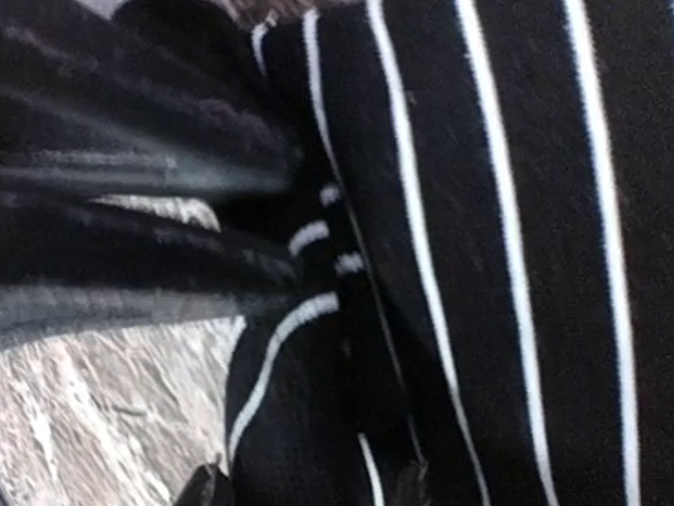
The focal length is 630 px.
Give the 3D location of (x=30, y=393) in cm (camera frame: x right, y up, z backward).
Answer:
(-9.8, -4.5, -18.2)

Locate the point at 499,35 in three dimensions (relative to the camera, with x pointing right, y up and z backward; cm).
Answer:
(1.8, 2.4, -6.6)

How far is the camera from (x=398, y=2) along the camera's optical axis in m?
0.073

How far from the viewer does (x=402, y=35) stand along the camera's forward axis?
7.4cm

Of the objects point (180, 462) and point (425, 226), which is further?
point (180, 462)

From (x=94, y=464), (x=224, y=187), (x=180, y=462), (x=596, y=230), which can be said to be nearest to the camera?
(x=596, y=230)

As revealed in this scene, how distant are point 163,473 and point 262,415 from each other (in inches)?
2.97

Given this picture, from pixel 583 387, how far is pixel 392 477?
30 millimetres

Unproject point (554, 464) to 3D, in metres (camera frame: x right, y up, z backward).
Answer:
(0.027, -0.026, -0.072)

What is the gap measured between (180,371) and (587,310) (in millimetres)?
85

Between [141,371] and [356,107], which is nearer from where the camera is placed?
[356,107]

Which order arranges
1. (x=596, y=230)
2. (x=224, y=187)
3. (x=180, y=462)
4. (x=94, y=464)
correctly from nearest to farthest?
1. (x=596, y=230)
2. (x=224, y=187)
3. (x=180, y=462)
4. (x=94, y=464)

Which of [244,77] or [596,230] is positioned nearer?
[596,230]

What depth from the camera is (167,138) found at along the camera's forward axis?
0.240 ft

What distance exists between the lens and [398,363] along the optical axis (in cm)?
8.4

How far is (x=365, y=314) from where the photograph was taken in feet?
0.276

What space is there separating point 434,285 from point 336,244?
0.015m

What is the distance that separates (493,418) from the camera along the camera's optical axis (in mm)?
77

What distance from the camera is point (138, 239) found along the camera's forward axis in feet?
0.198

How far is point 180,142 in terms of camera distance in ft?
0.244

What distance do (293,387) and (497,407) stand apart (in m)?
0.026

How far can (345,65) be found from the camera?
0.079 meters
